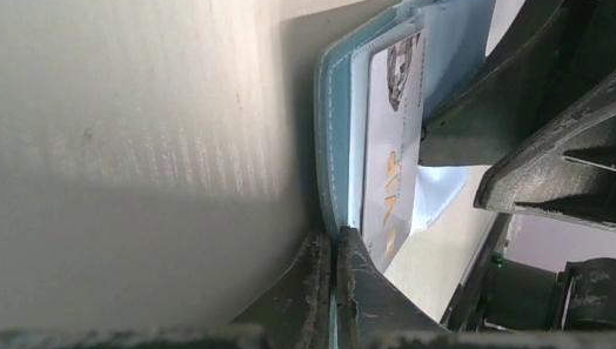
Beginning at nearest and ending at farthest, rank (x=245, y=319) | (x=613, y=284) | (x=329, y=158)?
(x=245, y=319) → (x=329, y=158) → (x=613, y=284)

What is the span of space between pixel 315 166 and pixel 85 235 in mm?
74

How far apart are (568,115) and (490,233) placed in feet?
1.12

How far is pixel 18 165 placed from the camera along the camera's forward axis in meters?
0.07

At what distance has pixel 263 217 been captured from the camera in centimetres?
12.6

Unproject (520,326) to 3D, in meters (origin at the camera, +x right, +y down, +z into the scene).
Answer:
(0.184, 0.132, 0.425)

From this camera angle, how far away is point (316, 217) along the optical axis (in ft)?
0.50

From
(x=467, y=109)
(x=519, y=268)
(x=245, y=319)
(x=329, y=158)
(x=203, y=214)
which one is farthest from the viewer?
(x=519, y=268)

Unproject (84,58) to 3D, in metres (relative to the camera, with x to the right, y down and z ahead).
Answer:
(-0.032, -0.017, 0.075)

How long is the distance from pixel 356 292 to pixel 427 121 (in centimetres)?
11.6

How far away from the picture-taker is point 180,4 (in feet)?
0.29

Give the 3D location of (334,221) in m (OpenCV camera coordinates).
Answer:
(0.008, 0.013, 0.139)

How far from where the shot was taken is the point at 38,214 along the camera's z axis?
7.4 cm

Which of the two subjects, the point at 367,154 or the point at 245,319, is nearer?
the point at 245,319

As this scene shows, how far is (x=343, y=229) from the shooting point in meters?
0.14

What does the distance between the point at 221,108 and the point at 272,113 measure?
18 mm

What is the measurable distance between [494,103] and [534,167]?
0.04 m

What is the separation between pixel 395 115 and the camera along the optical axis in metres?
0.16

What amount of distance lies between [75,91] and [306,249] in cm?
6.5

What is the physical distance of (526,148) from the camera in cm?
16.7

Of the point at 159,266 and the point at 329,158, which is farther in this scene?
the point at 329,158

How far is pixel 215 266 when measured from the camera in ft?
0.37

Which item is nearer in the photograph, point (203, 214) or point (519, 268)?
point (203, 214)
